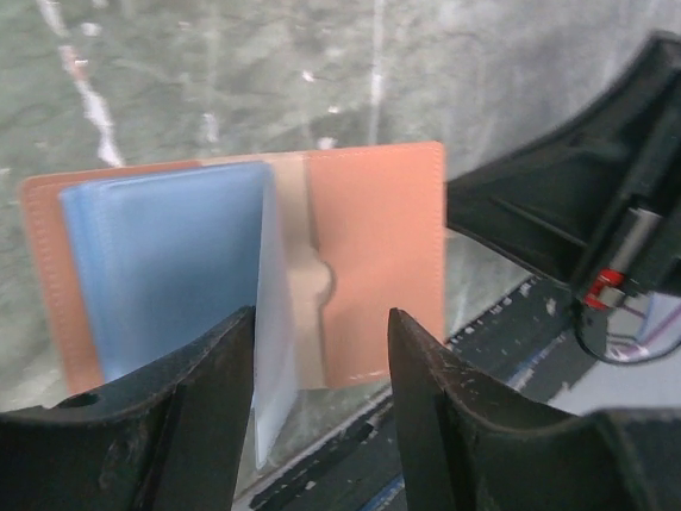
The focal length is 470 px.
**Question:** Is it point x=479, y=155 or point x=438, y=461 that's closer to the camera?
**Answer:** Point x=438, y=461, by the look of it.

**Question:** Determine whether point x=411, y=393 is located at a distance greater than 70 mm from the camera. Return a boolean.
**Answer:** True

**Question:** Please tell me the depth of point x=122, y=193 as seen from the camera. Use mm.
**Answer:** Somewhere near 146 mm.

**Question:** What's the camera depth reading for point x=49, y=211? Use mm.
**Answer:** Point x=49, y=211 sits about 149 mm away.

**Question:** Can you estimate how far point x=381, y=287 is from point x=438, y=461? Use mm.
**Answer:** I get 115 mm.

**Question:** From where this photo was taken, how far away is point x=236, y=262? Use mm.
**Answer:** I'd estimate 174 mm.

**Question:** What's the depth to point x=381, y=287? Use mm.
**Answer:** Roughly 200 mm from the viewpoint.

